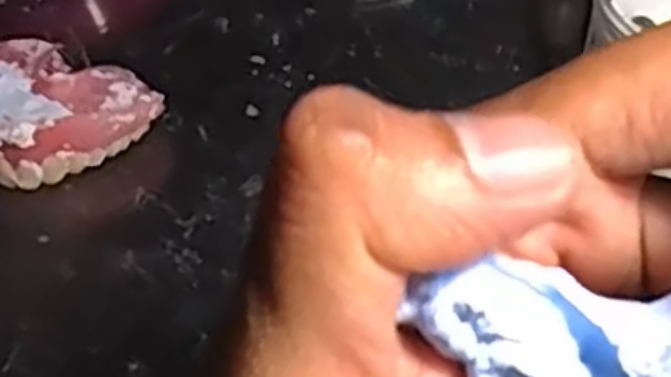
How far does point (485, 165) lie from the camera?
114 mm

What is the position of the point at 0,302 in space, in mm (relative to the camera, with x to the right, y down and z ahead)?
(-99, 33, 317)

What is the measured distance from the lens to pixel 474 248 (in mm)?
115

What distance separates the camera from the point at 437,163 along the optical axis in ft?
0.370

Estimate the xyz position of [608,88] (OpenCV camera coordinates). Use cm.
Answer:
(3.7, -1.4, 13.1)

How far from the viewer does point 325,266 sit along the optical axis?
110 mm

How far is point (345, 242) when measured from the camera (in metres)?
0.109

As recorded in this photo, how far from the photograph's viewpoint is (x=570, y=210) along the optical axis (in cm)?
13.9

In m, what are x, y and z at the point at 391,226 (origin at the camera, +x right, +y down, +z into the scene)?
(0.006, 0.004, 0.110)

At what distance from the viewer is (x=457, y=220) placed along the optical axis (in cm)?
11.2

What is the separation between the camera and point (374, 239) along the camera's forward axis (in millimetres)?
110

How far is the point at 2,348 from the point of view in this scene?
0.306 m

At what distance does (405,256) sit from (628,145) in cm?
4.1
